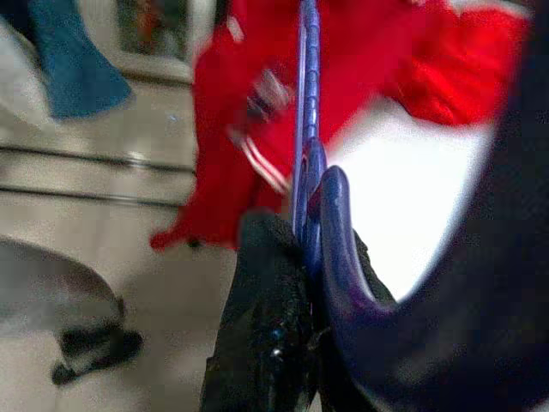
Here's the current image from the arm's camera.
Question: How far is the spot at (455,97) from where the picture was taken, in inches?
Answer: The depth is 13.9 inches.

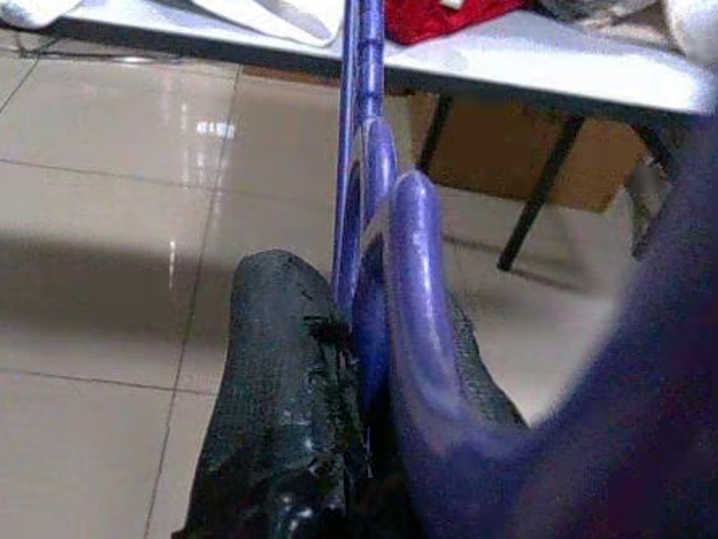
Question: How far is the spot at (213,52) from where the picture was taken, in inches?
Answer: The depth is 17.0 inches.

